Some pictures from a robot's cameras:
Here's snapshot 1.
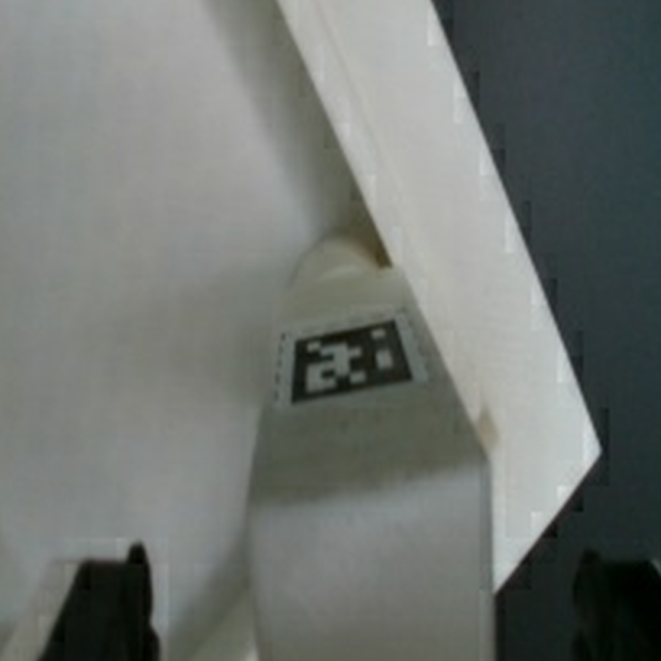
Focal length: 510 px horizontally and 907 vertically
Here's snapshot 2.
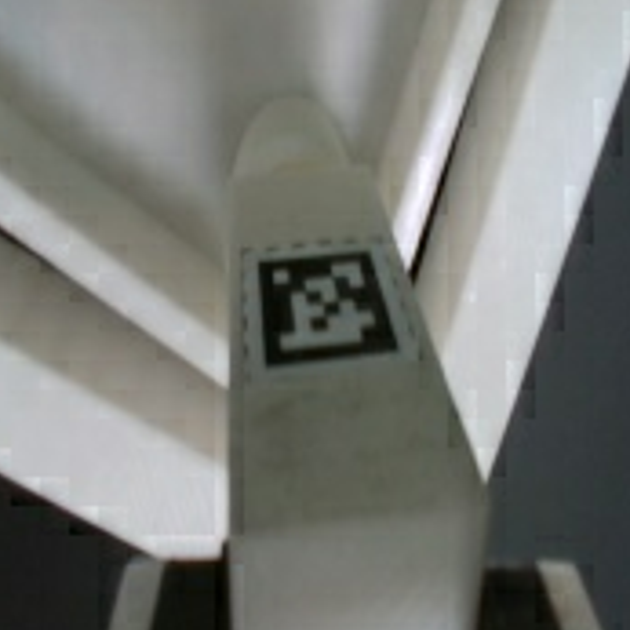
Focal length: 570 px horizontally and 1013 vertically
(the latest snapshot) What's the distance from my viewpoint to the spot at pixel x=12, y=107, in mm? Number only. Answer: 143
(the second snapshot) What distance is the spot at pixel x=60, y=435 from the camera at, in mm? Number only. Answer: 141
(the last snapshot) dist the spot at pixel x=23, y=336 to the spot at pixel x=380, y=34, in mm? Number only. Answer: 97
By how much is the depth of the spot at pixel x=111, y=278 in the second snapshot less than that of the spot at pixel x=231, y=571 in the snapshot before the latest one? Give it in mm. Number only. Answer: 21
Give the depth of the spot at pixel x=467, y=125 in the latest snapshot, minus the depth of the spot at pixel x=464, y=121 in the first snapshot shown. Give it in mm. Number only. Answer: 23
